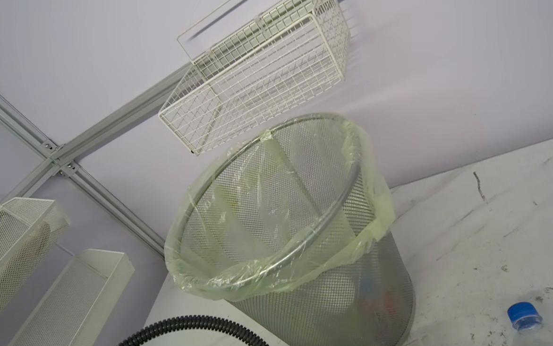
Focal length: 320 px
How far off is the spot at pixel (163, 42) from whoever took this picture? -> The spot at pixel (163, 42) sits 23.4 inches from the camera.
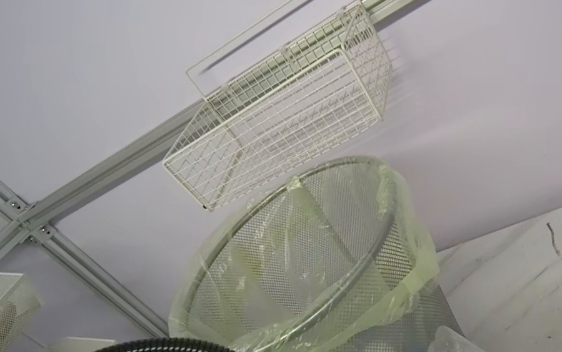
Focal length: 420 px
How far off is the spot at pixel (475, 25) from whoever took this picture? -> The spot at pixel (475, 25) sits 20.6 inches from the camera.
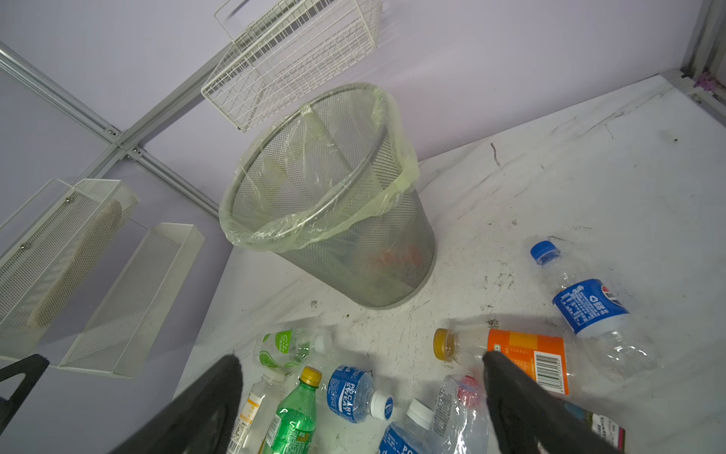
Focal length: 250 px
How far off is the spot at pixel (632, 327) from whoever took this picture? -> The spot at pixel (632, 327) sits 10.6 inches from the camera.
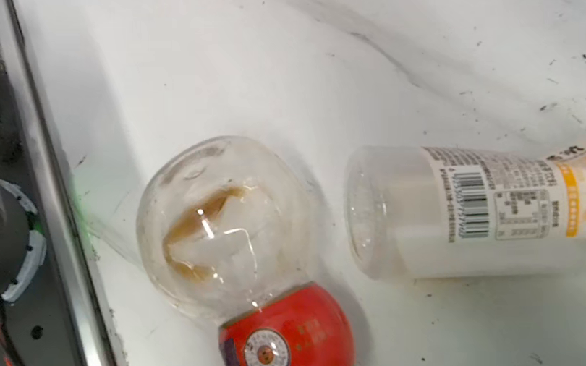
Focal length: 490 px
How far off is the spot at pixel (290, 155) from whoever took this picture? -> The spot at pixel (290, 155) sits 10.8 inches from the camera.
